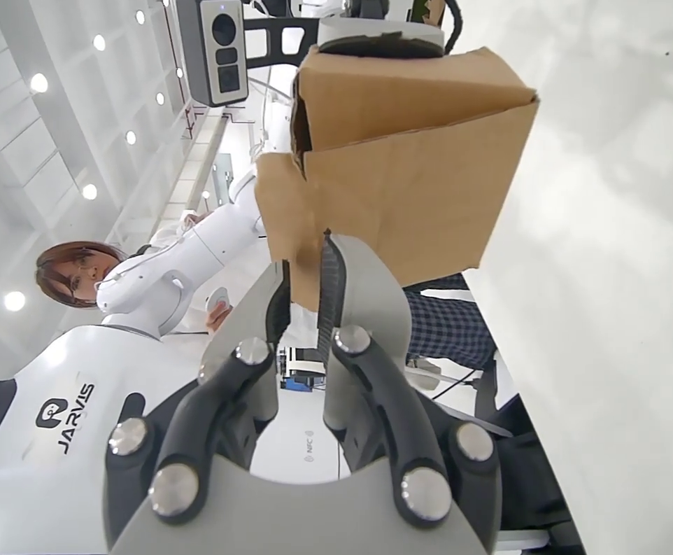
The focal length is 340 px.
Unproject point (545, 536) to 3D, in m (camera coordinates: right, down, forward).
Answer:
(0.410, 0.508, 0.655)

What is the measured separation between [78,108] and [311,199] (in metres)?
5.307

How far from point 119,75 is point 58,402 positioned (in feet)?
19.144

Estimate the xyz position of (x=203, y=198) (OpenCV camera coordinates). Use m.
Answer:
(-2.430, -1.464, 5.908)

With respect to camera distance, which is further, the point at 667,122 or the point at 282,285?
the point at 667,122

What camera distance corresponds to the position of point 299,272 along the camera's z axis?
14.4 centimetres

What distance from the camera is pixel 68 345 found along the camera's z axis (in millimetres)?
411

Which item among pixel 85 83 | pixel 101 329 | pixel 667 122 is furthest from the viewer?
pixel 85 83

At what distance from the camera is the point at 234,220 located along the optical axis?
1.767 ft

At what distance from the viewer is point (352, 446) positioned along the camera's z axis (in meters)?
0.086

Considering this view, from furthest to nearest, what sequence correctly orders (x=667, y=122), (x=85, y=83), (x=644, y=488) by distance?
(x=85, y=83)
(x=644, y=488)
(x=667, y=122)

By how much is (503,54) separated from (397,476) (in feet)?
1.498

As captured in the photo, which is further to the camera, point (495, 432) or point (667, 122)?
point (495, 432)

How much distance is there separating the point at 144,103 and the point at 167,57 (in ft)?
3.608

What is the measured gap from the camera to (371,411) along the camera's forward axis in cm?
7.5

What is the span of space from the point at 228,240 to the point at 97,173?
499.1cm

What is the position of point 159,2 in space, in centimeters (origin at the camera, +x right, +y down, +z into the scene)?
(-295.7, -459.4, 492.6)

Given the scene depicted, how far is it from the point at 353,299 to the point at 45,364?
1.577 feet

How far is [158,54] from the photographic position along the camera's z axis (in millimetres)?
5147

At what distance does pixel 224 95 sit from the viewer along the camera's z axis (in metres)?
0.220

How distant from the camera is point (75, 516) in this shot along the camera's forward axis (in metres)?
0.304

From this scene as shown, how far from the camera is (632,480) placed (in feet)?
0.815

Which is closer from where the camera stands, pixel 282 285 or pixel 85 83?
pixel 282 285
